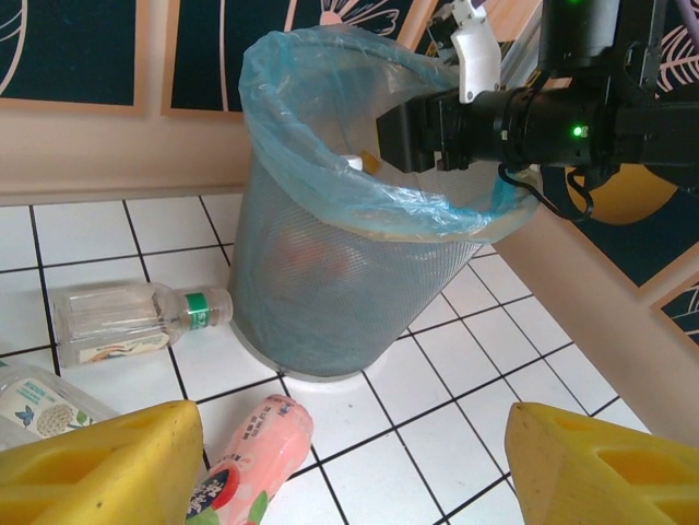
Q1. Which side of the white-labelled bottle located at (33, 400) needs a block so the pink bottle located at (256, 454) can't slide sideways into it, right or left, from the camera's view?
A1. right

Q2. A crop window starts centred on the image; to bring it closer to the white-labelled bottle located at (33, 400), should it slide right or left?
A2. left

